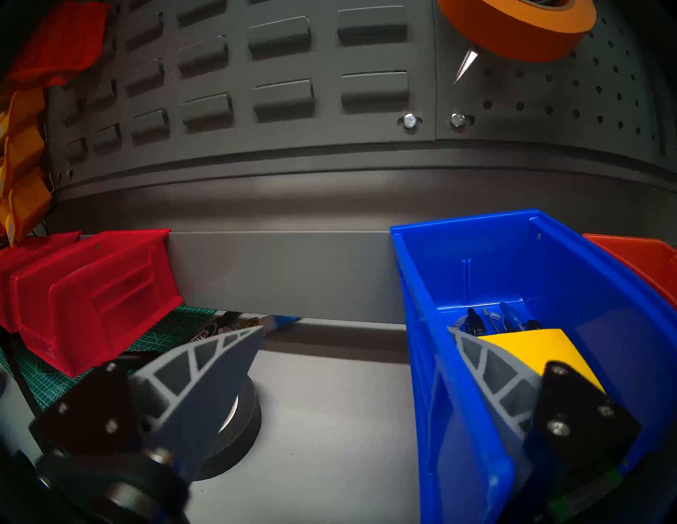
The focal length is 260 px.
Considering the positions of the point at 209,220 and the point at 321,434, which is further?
the point at 209,220

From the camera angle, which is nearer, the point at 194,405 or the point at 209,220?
the point at 194,405

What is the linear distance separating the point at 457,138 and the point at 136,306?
0.307 metres

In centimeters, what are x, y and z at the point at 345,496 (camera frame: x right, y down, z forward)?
(0.8, 16.6, 15.5)

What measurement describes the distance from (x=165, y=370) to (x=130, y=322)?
0.188 meters

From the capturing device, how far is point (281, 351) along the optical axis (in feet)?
0.997

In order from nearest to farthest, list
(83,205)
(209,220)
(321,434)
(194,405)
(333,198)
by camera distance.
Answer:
(194,405)
(321,434)
(333,198)
(209,220)
(83,205)

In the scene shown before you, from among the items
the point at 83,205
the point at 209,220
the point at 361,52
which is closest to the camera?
the point at 361,52

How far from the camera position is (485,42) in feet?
0.407

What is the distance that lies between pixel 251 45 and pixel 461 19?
0.157m

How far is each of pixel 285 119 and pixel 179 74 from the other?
0.112 metres

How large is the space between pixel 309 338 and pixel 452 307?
186 millimetres

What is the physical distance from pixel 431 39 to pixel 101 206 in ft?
1.735

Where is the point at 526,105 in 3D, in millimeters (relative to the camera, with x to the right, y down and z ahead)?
(145, -116, 164)

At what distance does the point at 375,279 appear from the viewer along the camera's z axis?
8.08 inches

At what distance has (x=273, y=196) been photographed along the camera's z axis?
0.332 meters

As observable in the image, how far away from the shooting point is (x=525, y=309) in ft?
0.605

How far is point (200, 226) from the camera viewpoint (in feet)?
1.195

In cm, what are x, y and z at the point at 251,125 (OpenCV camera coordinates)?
(-7.0, -11.4, 20.7)

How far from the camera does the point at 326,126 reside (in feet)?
0.649

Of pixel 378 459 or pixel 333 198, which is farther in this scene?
pixel 333 198

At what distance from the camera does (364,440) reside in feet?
0.646

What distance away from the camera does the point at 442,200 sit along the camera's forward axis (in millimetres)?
293
